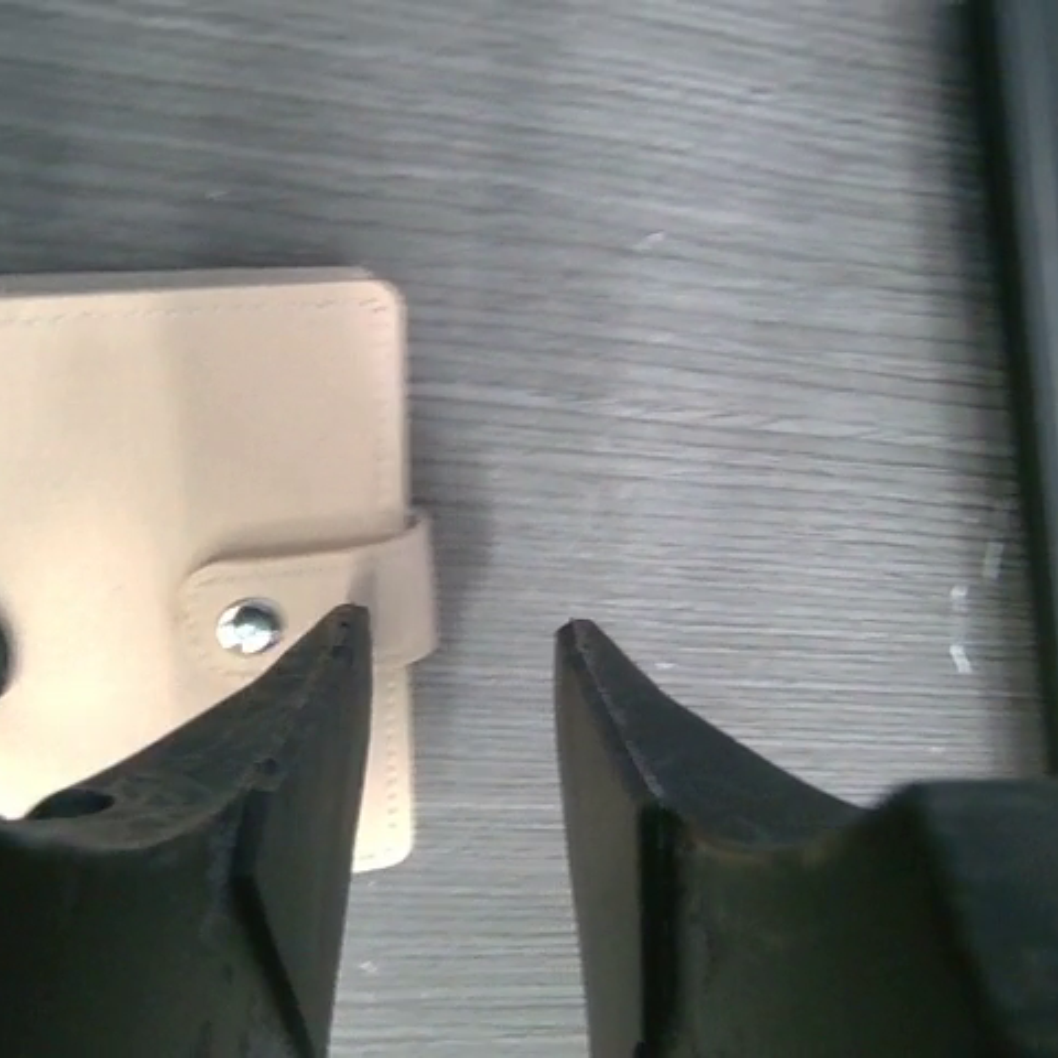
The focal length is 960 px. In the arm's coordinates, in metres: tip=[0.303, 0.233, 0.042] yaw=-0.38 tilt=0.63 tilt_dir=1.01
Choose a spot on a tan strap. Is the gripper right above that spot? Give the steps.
Tan strap: at (373, 574)
Where the gripper would land: (442, 580)
Offset right in the image ≈ -0.013 m
Offset up in the image ≈ 0.009 m
Image right, in the arm's axes = (cos(yaw), sin(yaw)) = (cos(-0.38), sin(-0.38)) = (0.929, -0.371)
Image up, in the arm's axes = (-sin(yaw), cos(yaw)) = (0.371, 0.929)
Move = offset right · image right + offset up · image up = -0.013 · (0.929, -0.371) + 0.009 · (0.371, 0.929) = (-0.009, 0.013) m
Goal = tip + move = (0.303, 0.233) + (-0.009, 0.013) = (0.294, 0.246) m
Distance to move = √((-0.009)² + 0.013²) = 0.016 m
Lined up (within 0.02 m)? 0.016 < 0.02, so yes
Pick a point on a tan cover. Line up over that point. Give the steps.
Tan cover: at (139, 428)
Where the gripper would land: (442, 580)
Offset right in the image ≈ -0.047 m
Offset up in the image ≈ 0.033 m
Image right, in the arm's axes = (cos(yaw), sin(yaw)) = (cos(-0.38), sin(-0.38)) = (0.929, -0.371)
Image up, in the arm's axes = (-sin(yaw), cos(yaw)) = (0.371, 0.929)
Move = offset right · image right + offset up · image up = -0.047 · (0.929, -0.371) + 0.033 · (0.371, 0.929) = (-0.031, 0.048) m
Goal = tip + move = (0.303, 0.233) + (-0.031, 0.048) = (0.272, 0.281) m
Distance to move = √((-0.031)² + 0.048²) = 0.057 m
Lined up before the move (within 0.02 m)? 0.057 ≥ 0.02, so no
